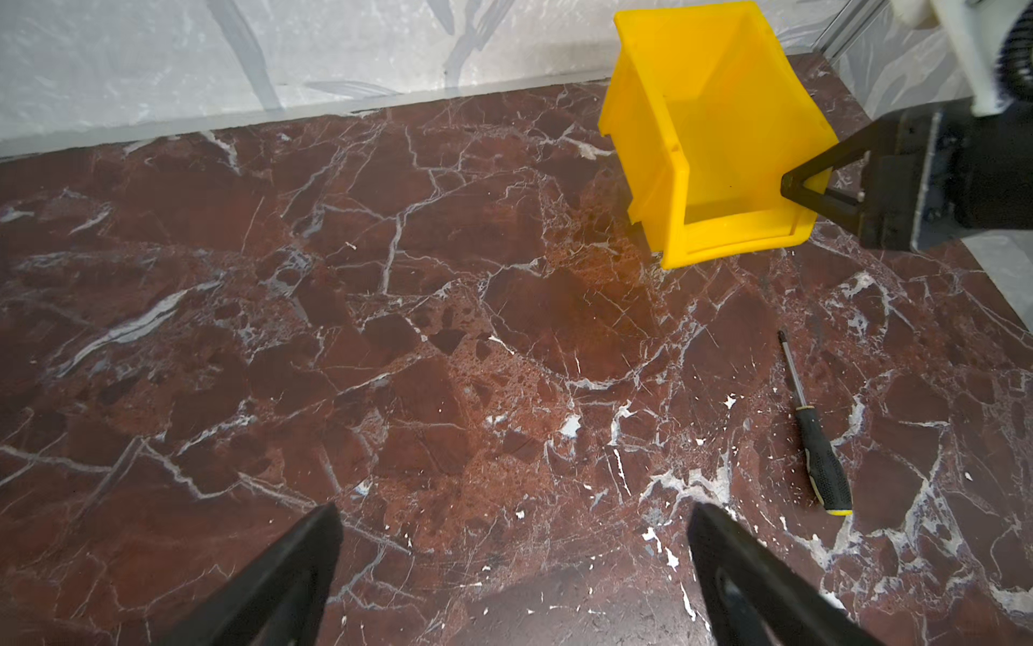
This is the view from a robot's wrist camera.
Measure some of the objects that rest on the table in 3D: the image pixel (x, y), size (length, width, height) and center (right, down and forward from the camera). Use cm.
black screwdriver: [828, 481]; [14.9, 2.9, 2.6]; [26.2, 8.5, 33.2] cm

